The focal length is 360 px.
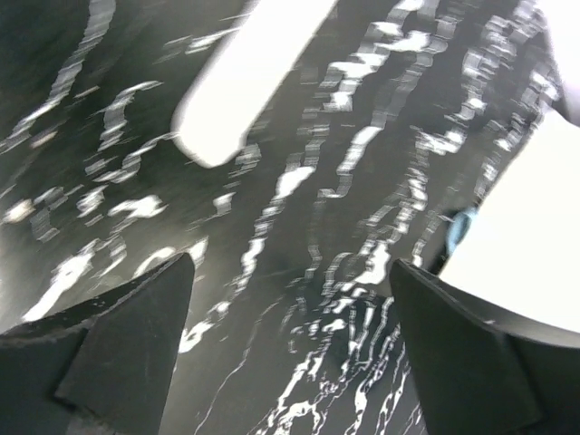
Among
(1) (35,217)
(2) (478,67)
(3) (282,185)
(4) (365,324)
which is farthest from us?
(2) (478,67)

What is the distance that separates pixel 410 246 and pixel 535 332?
279mm

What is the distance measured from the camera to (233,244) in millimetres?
233

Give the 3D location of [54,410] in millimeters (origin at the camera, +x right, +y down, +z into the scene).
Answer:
(-45, 36, 66)

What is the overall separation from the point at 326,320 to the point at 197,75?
21.0 cm

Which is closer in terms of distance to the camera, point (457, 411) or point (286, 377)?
point (457, 411)

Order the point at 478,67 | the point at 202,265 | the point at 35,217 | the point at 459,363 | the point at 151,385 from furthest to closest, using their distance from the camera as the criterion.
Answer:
the point at 478,67 > the point at 202,265 > the point at 35,217 > the point at 151,385 > the point at 459,363

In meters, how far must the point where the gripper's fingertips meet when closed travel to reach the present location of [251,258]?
0.10

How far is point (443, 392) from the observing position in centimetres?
9.8

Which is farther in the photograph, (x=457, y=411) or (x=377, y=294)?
(x=377, y=294)

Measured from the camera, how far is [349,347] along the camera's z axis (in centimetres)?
32.3

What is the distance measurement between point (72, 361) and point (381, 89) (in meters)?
0.28

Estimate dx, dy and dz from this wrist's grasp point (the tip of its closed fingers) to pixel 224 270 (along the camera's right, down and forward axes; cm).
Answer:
(-4.4, 1.3, 8.4)

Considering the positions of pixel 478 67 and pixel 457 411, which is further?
pixel 478 67

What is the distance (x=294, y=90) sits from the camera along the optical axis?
236 millimetres

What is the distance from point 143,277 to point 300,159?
6.16 inches

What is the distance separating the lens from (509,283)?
0.35 metres

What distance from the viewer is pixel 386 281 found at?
1.097 ft

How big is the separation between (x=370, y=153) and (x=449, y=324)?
21.3 cm

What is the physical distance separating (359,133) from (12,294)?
239mm

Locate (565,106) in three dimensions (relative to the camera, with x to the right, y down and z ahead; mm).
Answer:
(380, -161, 491)

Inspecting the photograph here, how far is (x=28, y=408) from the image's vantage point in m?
0.06

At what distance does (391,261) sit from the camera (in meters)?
0.33

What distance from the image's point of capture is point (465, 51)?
0.34 meters

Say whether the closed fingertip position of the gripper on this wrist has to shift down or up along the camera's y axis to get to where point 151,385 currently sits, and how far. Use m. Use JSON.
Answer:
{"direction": "down", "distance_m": 0.031}

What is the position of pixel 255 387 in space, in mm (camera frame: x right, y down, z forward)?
(-29, 126, 268)

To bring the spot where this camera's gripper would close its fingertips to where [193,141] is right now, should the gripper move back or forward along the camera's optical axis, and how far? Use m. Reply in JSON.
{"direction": "forward", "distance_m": 0.030}
